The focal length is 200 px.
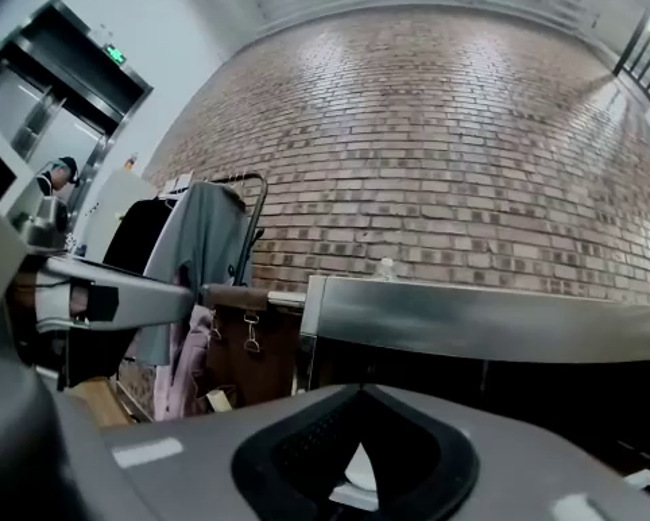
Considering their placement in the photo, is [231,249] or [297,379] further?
[231,249]

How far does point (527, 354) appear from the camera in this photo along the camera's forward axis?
133 mm

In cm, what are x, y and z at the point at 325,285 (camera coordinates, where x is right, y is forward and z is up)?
(0.0, 26.3, -3.2)

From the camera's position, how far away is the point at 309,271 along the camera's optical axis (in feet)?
2.674

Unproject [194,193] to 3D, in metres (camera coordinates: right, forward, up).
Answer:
(-0.375, 0.546, 0.192)

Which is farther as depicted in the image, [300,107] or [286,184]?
[300,107]

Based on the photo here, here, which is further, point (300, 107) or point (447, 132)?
point (300, 107)

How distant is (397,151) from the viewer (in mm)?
861

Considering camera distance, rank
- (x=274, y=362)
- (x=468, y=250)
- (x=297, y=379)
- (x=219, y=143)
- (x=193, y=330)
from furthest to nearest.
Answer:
(x=219, y=143)
(x=468, y=250)
(x=193, y=330)
(x=274, y=362)
(x=297, y=379)

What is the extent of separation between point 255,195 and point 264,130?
1.882 feet

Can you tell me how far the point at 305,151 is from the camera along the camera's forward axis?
3.469 feet

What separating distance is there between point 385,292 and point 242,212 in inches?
30.23

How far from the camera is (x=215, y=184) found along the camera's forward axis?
0.630 metres

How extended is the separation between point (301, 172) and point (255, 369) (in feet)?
3.080

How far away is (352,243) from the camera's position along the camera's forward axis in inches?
30.99

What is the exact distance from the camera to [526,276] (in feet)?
1.674

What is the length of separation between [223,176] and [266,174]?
38.8cm

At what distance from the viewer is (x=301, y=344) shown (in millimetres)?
253

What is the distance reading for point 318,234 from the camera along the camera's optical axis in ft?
2.805

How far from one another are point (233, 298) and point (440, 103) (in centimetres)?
135.7

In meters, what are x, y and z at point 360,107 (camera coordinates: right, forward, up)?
(0.175, 1.056, 0.911)

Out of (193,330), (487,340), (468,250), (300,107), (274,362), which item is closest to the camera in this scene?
(487,340)

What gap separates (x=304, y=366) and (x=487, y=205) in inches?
33.64
